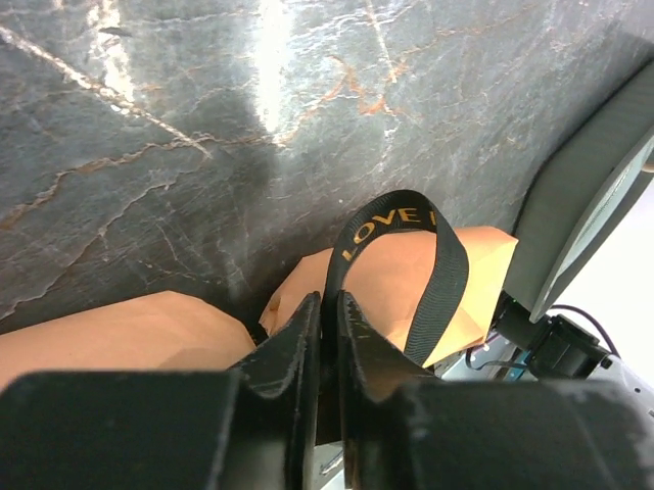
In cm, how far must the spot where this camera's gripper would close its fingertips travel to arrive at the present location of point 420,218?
4.9

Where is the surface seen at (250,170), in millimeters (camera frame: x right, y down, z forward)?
(-29, -27, 143)

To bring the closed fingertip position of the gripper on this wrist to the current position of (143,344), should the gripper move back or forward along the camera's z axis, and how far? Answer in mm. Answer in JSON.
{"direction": "back", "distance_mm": 33}

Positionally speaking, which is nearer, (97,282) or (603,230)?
(97,282)

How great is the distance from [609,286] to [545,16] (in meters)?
0.71

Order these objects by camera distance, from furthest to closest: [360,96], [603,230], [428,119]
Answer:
[603,230], [428,119], [360,96]

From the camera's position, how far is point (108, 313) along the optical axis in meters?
0.12

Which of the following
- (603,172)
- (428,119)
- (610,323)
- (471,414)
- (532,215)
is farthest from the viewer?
(610,323)

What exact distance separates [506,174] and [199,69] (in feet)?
0.93

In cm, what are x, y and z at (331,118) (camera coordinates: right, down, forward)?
(0.0, -5.0, 15.7)

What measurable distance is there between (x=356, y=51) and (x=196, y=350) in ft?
0.39

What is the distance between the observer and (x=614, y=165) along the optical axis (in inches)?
13.49

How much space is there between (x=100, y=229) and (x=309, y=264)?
0.283 feet

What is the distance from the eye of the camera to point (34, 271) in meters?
0.11

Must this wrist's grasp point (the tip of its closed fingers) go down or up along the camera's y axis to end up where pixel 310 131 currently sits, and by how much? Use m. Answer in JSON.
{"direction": "up", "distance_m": 0.063}

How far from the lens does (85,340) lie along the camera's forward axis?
11.1 centimetres

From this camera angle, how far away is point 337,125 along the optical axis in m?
0.16

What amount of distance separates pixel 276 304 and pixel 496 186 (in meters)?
0.23

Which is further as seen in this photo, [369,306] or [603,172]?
[603,172]

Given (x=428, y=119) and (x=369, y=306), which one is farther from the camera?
(x=428, y=119)

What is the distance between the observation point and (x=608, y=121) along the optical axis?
0.39m

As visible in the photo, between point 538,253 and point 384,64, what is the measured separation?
0.33 metres

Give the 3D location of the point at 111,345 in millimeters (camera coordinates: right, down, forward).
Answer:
(-62, 28, 112)

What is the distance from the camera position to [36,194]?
0.10 m

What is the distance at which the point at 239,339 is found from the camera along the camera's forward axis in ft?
0.45

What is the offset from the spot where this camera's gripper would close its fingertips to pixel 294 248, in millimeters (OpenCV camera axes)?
(-16, -18, 35)

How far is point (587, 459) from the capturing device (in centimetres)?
2.9
